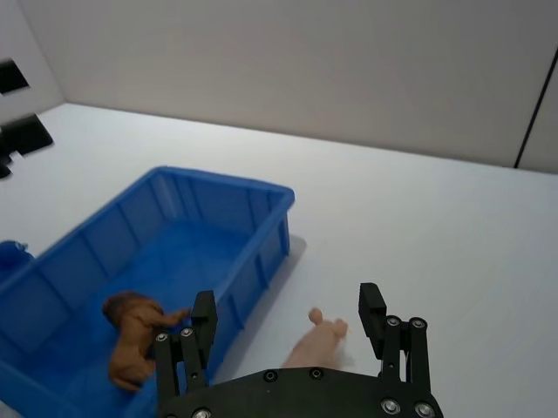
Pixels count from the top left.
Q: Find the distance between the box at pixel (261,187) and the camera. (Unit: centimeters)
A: Maybe 34.0 centimeters.
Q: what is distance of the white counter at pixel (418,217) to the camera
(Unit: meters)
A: 0.388 meters from the camera.
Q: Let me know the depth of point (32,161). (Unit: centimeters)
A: I'd say 60.8 centimeters.
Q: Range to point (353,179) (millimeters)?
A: It's about 457 millimeters away.
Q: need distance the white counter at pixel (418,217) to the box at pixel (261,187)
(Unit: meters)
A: About 0.183 meters.
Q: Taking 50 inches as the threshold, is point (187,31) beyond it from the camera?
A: no
